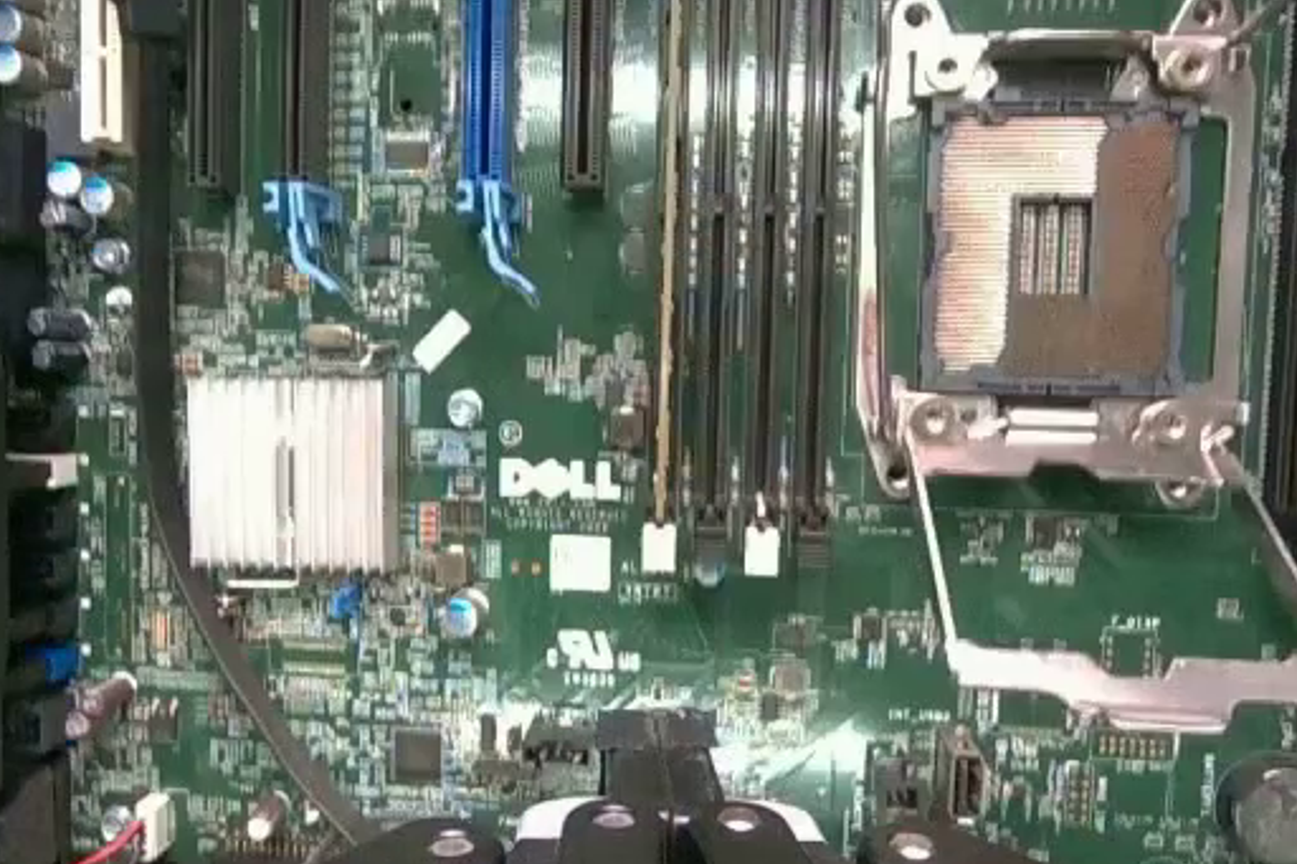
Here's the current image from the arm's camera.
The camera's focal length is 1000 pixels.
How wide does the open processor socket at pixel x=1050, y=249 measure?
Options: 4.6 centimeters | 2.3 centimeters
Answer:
4.6 centimeters
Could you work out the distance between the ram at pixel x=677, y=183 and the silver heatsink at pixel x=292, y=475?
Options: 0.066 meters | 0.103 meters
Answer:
0.103 meters
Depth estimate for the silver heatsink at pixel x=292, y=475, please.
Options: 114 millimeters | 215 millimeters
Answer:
215 millimeters
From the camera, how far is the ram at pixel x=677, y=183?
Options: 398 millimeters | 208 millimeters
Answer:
208 millimeters
